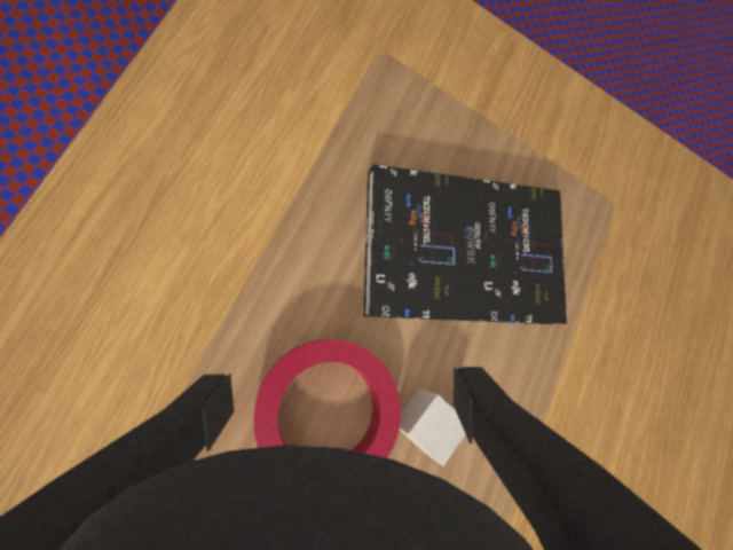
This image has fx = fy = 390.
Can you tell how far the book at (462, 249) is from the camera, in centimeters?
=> 33.9
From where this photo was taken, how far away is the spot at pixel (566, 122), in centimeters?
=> 41.3
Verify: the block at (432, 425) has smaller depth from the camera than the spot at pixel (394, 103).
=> yes
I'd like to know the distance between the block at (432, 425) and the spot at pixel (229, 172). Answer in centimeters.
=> 25.2
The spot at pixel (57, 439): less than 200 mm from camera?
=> no
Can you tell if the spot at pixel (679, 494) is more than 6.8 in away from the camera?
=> yes
